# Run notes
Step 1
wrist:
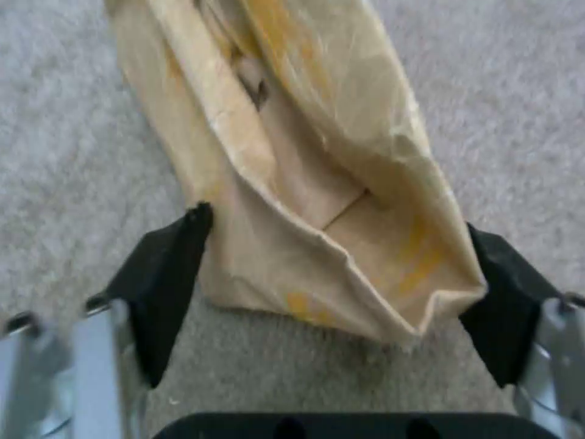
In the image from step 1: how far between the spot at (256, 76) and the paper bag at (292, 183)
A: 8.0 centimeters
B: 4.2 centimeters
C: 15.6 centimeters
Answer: B
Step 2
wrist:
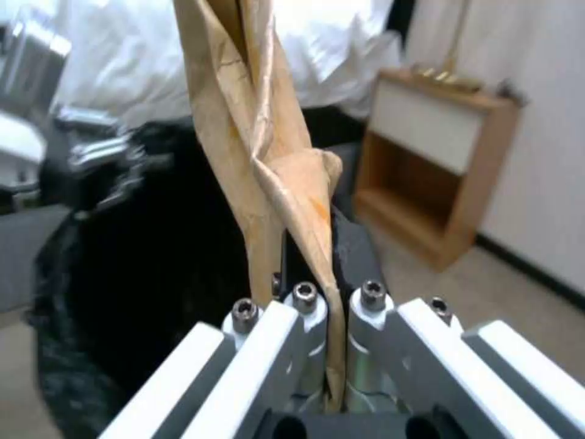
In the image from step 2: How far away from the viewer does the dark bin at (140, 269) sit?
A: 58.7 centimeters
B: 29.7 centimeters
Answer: B
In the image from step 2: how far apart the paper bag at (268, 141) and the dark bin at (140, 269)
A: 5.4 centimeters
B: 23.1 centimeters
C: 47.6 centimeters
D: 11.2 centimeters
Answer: B
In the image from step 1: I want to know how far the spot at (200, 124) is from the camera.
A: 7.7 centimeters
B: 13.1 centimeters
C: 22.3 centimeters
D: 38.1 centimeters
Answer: B
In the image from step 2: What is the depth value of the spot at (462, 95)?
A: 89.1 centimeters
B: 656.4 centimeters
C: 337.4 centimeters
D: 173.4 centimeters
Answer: A
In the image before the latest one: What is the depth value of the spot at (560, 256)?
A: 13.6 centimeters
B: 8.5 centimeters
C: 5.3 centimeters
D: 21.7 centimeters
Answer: A
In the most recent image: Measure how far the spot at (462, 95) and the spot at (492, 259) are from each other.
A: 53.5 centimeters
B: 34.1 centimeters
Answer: A
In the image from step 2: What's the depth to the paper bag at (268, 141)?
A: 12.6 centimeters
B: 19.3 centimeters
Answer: A
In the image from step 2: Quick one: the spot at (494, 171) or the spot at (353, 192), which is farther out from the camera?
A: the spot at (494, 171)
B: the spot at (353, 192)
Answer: B
